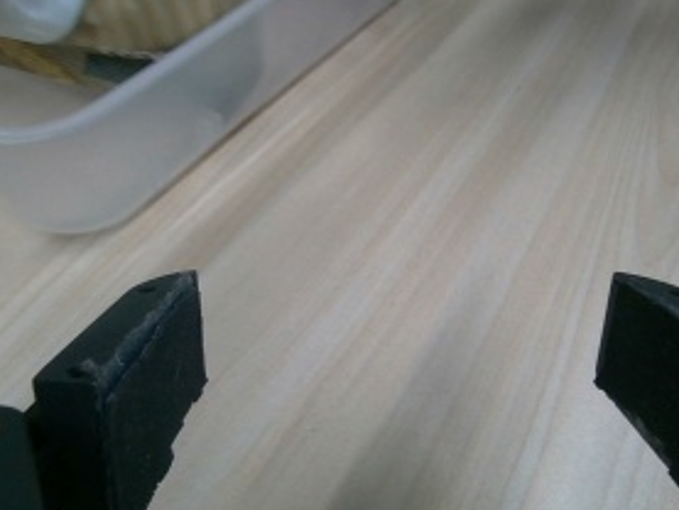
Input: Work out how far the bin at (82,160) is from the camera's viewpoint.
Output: Approx. 5.1 in
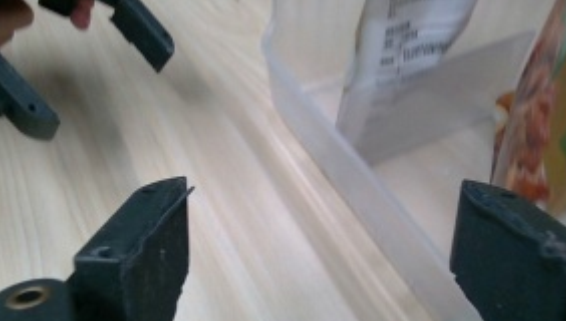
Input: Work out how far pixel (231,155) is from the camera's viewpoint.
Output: Approx. 10.4 in
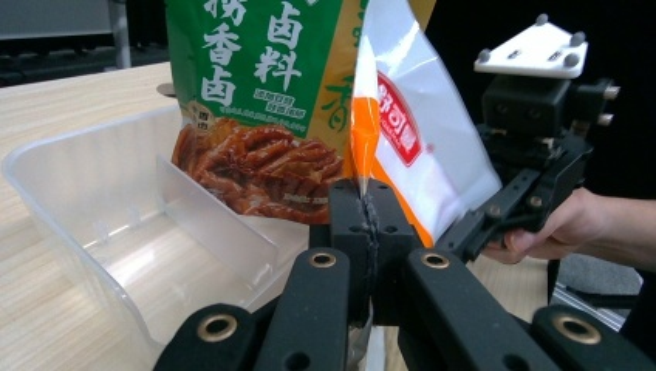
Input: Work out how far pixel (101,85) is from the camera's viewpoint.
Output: Approx. 16.6 in
